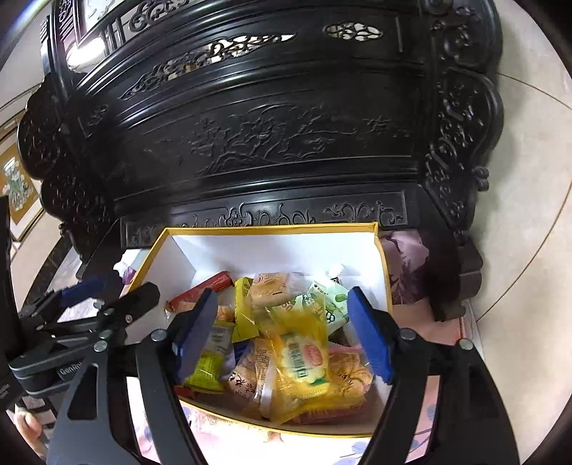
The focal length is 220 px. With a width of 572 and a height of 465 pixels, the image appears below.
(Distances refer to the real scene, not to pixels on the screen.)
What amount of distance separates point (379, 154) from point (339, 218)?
0.389 ft

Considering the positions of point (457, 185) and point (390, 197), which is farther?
point (390, 197)

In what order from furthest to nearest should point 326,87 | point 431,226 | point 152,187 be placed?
point 152,187 → point 431,226 → point 326,87

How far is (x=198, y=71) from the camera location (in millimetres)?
220

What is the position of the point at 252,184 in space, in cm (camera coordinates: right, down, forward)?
(-5.1, -8.0, 34.7)

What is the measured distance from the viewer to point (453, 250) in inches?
8.36

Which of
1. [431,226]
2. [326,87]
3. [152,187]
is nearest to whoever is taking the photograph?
[326,87]

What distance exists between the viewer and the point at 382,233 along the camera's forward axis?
0.38m

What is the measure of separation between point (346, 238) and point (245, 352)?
191mm

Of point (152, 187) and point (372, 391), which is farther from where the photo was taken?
point (152, 187)

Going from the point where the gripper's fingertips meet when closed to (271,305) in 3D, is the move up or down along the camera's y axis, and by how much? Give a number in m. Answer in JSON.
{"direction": "down", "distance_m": 0.055}

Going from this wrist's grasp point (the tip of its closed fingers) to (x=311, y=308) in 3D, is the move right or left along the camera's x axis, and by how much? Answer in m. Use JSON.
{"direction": "right", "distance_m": 0.030}

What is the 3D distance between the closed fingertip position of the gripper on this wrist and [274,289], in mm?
161

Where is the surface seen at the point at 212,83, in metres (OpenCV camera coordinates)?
(-0.096, -0.203, 0.233)

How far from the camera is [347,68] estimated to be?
21.0cm

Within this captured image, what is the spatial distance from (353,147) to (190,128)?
24.3 centimetres

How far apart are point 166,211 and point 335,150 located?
1.084 ft

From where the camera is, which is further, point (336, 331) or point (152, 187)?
point (152, 187)

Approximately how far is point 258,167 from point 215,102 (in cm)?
12.0

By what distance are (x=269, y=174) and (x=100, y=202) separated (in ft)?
1.26

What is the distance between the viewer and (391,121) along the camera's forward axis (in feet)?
0.83

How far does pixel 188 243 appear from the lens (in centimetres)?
33.9

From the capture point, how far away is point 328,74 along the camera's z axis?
0.722ft

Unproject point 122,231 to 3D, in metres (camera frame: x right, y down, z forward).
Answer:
(-0.379, -0.007, 0.413)

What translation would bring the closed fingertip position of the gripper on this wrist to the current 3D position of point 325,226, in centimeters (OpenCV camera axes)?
(4.9, -4.6, 13.6)

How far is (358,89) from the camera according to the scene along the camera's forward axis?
229 mm

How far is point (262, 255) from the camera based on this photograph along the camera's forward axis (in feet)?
1.07
